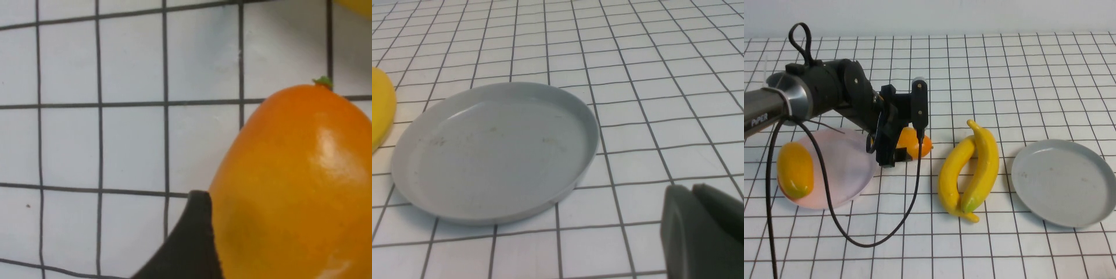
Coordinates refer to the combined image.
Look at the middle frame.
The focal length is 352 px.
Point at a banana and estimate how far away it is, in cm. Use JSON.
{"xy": [380, 113], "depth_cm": 35.5}
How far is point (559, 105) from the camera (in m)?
0.375
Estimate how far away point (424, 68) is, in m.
0.482
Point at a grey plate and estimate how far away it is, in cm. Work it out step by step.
Pixel: (497, 148)
Endpoints: (392, 172), (599, 135)
Span in pixels = √((599 − 392)² + (172 − 135)²) = 210 px
True span ≈ 18.4 cm
Distance = focal length × true span ÷ span in pixels = 352 × 18.4 ÷ 210 = 30.8 cm
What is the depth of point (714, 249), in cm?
7.7
